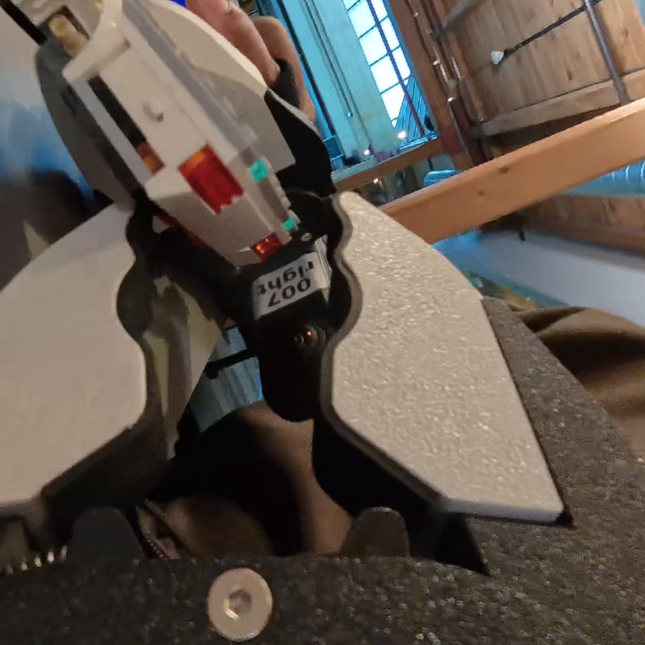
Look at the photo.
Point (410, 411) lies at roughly 3.1 in from the camera.
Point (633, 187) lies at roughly 120.5 in from the camera.
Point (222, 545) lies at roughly 10.7 in from the camera.
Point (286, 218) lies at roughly 5.2 in from the camera.
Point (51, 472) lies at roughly 2.5 in from the camera.
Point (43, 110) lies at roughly 8.3 in from the camera.
